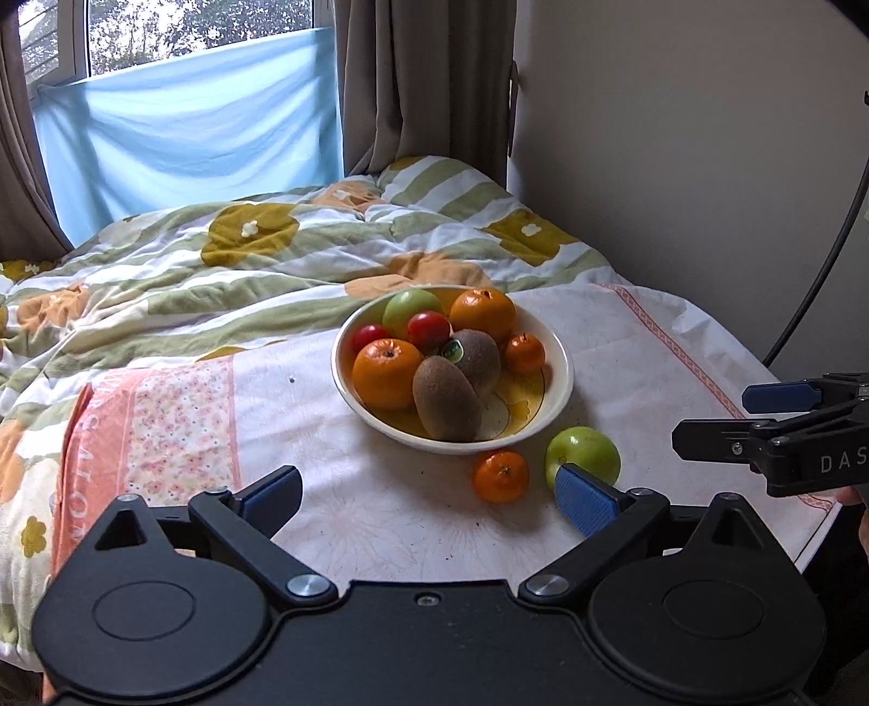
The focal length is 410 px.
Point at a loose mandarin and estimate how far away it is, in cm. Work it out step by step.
Position in the image: (501, 476)
Edges: (500, 451), (500, 504)
Apparent span = 504 − 451 = 53 px
True span ≈ 3.6 cm
Distance from the camera = focal length × true span / apparent span = 410 × 3.6 / 53 = 27.8 cm
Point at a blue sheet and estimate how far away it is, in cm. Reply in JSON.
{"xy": [190, 131], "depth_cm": 106.8}
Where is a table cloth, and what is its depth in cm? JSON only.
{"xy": [348, 511], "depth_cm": 26.6}
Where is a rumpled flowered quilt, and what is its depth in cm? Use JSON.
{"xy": [245, 256], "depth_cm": 83.6}
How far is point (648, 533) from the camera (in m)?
0.078
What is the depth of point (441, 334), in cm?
32.4
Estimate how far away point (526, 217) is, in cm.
100.5
